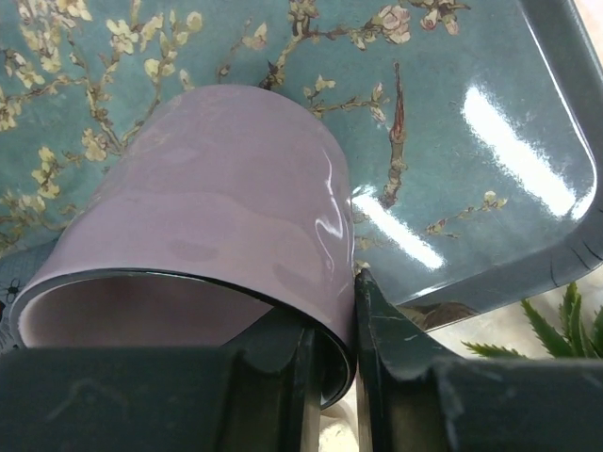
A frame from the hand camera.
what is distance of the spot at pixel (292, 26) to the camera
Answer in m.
0.169 m
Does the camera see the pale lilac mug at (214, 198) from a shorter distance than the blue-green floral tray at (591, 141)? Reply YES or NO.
YES
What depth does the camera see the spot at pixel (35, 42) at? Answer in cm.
21.2 cm
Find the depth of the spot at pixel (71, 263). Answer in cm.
9.2 cm
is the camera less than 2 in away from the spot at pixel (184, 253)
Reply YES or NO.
NO
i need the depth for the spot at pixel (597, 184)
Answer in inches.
6.2 in
